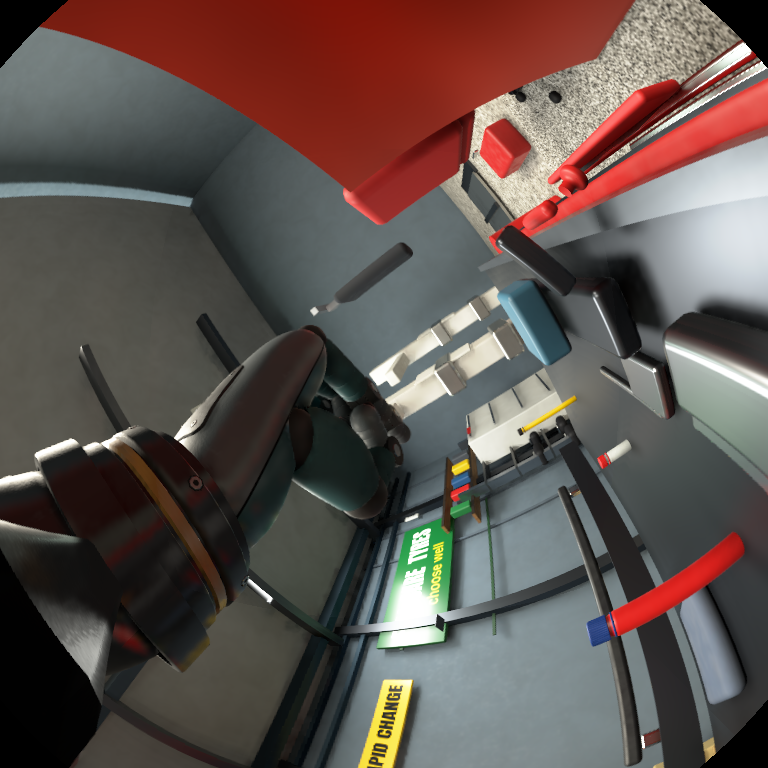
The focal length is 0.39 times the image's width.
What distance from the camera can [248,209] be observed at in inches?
195.29

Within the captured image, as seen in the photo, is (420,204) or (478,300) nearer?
(478,300)

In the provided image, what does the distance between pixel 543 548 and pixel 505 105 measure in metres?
3.670

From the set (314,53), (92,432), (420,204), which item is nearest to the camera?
(314,53)

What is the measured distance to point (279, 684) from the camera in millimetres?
1909

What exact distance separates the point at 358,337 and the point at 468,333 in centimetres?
196.5

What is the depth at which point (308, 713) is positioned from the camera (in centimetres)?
179.2

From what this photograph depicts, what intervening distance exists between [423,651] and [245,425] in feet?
11.202

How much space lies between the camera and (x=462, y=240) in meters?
4.459

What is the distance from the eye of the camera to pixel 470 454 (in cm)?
463.6

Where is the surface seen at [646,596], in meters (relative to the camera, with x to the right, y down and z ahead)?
(0.180, 0.146, 0.110)

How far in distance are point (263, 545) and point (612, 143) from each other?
13.181 ft

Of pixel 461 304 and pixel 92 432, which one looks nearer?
pixel 92 432

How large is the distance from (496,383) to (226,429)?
214.90 inches

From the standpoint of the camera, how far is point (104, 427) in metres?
2.114

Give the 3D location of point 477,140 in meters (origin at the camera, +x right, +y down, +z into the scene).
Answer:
(0.737, -1.919, 1.732)

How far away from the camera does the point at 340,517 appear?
4437 mm

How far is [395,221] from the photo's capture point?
15.008 feet

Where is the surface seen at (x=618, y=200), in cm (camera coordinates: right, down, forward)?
(11.1, -8.7, 9.2)

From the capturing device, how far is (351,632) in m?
2.721

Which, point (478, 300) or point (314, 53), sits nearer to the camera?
point (314, 53)

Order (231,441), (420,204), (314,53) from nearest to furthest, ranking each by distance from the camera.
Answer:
(231,441)
(314,53)
(420,204)

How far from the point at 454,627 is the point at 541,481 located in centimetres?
208.7
